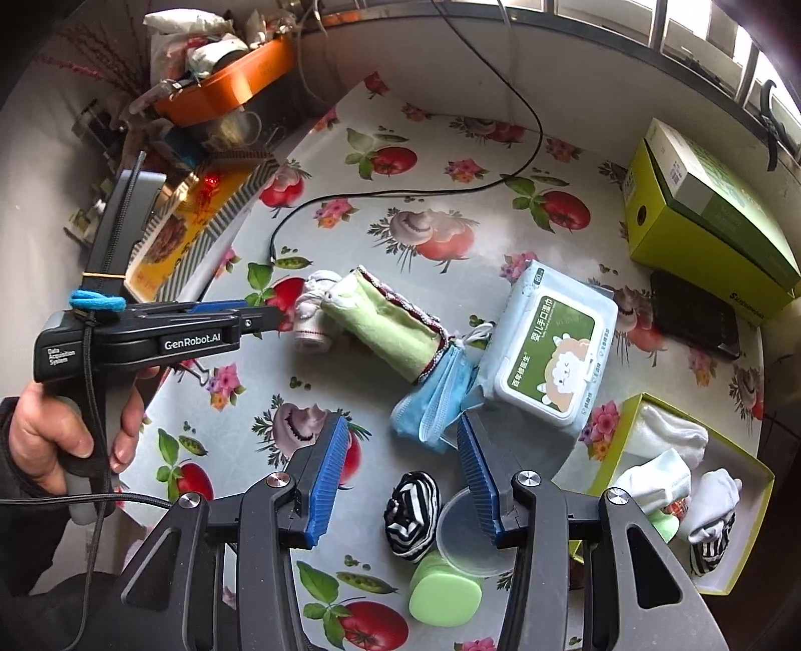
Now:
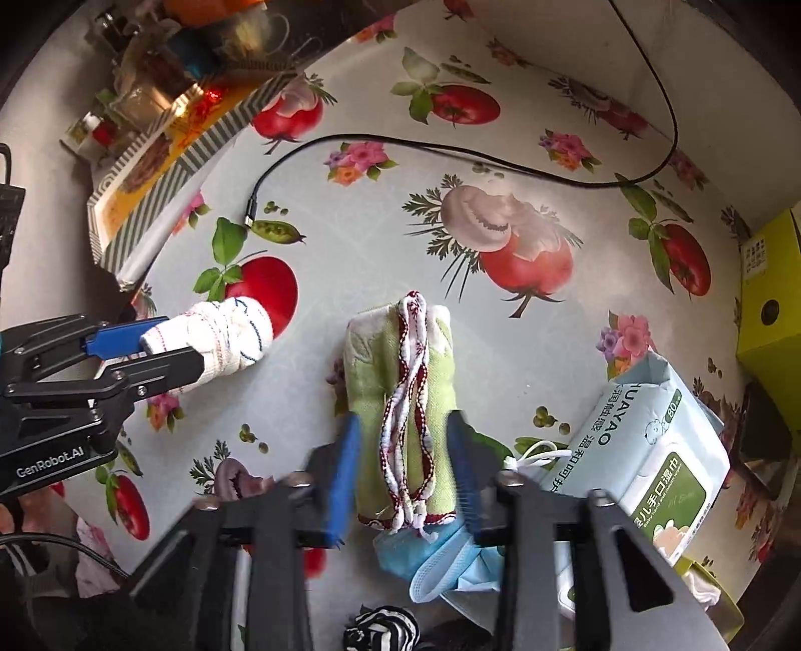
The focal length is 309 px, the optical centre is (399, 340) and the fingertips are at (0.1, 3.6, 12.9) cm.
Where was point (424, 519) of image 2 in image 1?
[418, 376]
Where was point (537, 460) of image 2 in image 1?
[474, 338]
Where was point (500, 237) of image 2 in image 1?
[427, 234]
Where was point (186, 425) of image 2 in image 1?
[246, 395]
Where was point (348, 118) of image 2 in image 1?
[321, 186]
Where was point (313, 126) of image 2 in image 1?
[300, 195]
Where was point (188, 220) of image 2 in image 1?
[225, 268]
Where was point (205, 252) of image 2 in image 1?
[243, 285]
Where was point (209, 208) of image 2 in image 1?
[239, 258]
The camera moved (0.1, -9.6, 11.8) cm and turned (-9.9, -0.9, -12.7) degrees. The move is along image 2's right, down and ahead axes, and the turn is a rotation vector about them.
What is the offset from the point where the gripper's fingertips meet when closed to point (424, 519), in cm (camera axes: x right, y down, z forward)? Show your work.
In image 1: (418, 376)
Lens distortion: too large to triangulate
Estimated depth ≈ 12.4 cm
Right of the camera ≈ 1.1 cm
Down from the camera ≈ 8.2 cm
From the fingertips = (right, down, depth) − fingertips = (1.1, 8.2, 12.4) − (0.1, 3.6, 12.9) = (1.0, 4.6, -0.5) cm
Is that point where the fingertips would close? no
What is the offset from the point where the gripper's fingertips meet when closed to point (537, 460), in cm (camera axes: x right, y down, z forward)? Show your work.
In image 1: (474, 338)
Lens distortion: too large to triangulate
Estimated depth ≈ 14.4 cm
Right of the camera ≈ 7.3 cm
Down from the camera ≈ 6.4 cm
From the fingertips = (right, down, depth) − fingertips = (7.3, 6.4, 14.4) − (0.1, 3.6, 12.9) = (7.2, 2.8, 1.5) cm
Is that point where the fingertips would close? no
